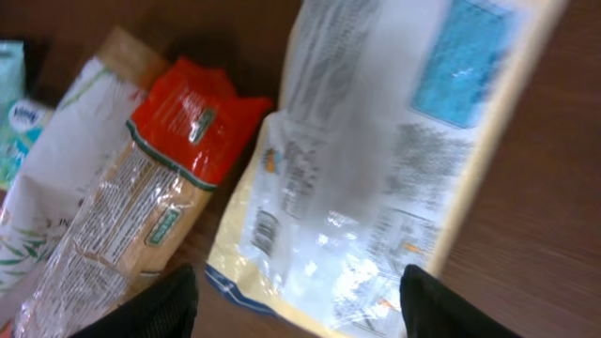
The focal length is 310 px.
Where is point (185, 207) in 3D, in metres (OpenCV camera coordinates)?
(-0.074, 0.026, 0.200)

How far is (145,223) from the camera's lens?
195 millimetres

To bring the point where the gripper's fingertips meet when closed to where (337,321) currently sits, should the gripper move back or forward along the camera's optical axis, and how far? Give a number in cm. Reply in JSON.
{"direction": "forward", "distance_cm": 9.1}

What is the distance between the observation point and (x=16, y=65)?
270 millimetres

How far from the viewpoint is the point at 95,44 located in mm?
280

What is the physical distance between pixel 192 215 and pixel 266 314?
0.273 ft

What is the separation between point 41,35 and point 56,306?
0.263 m

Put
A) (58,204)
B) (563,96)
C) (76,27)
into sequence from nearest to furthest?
(563,96) < (58,204) < (76,27)

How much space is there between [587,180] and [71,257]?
0.314 m

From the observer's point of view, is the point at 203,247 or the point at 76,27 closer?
the point at 203,247

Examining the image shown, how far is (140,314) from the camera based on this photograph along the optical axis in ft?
0.209

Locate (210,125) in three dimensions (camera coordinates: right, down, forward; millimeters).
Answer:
(-53, -26, 187)

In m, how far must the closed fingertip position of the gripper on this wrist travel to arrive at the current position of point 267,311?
0.123

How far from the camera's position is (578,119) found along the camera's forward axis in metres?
0.173

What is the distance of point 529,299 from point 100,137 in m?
0.278

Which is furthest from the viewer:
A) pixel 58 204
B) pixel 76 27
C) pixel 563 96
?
pixel 76 27

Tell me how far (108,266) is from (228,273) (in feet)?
0.254

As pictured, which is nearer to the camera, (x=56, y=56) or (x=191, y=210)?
(x=191, y=210)

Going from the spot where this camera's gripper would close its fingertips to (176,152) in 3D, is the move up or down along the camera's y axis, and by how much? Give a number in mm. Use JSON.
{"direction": "up", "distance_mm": 44}

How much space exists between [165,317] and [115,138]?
0.536 feet

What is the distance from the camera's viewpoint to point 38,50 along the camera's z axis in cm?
29.9

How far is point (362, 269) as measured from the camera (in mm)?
181

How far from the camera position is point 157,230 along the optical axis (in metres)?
0.198

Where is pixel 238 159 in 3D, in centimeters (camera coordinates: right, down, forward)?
(-4.2, -0.6, 22.0)

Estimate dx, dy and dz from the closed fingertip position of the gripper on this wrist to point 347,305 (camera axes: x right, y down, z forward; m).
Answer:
(0.030, 0.048, 0.089)

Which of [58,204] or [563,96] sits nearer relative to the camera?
[563,96]

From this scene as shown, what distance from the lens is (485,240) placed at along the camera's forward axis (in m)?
0.177
